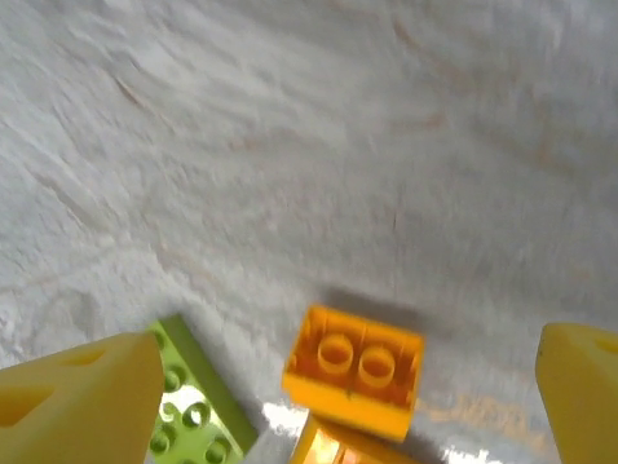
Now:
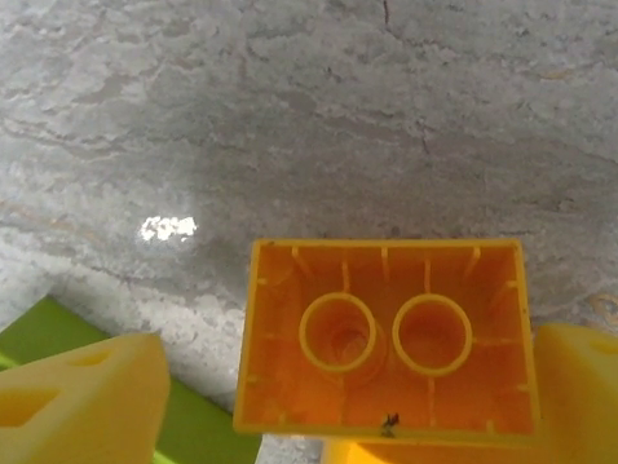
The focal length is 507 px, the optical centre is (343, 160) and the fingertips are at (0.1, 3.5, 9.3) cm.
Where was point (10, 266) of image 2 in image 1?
[167, 291]
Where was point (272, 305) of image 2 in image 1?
[308, 337]
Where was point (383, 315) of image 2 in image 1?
[357, 354]
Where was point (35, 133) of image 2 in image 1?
[216, 228]
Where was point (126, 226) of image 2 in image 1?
[239, 288]
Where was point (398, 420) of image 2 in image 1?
[354, 391]
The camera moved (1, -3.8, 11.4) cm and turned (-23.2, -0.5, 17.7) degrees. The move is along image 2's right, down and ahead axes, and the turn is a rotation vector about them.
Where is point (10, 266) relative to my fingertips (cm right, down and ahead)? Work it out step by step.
Match in image 1: (167, 291)
Lens distortion: small
Corrected for the turn = (167, 291) rotated by (23.2, 0.5, -17.7) degrees = (194, 130)
Disparity in x = 194 − 10 = 184 px
Pixels from centre = 194 − 343 = -149 px
Depth = (focal length × move right − pixels from centre × move ahead) / disparity = (507 × 1 − (-149) × 11.4) / 184 = (507 − (-1698.6)) / 184 = 2205.6 / 184 = 12.0 cm
Right of the camera = (x − centre x) × depth / focal length = (10 − 343) × 12.0 / 507 = -7.9 cm
Down from the camera = (y − centre y) × depth / focal length = (266 − 160) × 12.0 / 507 = 2.5 cm
From the fingertips = (right, down, depth) − fingertips = (-7.9, 2.5, 12.0) − (0.1, 3.5, 9.3) = (-8.0, -1.0, 2.7) cm
Would closing now pinch that exact spot? no
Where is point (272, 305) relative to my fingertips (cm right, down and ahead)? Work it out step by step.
Match in image 1: (308, 337)
Lens distortion: small
Corrected for the turn = (308, 337) rotated by (23.2, 0.5, -17.7) degrees = (336, 129)
Disparity in y = 129 − 305 = -176 px
Pixels from centre = 129 − 160 = -31 px
Depth = (focal length × move down − pixels from centre × move ahead) / disparity = (507 × (-3.8) − (-31) × 11.4) / (-176) = (-1926.6 − (-353.4)) / (-176) = -1573.2 / (-176) = 8.9 cm
Right of the camera = (x − centre x) × depth / focal length = (272 − 343) × 8.9 / 507 = -1.2 cm
Down from the camera = (y − centre y) × depth / focal length = (305 − 160) × 8.9 / 507 = 2.5 cm
From the fingertips = (right, down, depth) − fingertips = (-1.2, 2.5, 8.9) − (0.1, 3.5, 9.3) = (-1.3, -1.0, -0.4) cm
Would closing now pinch that exact spot? maybe
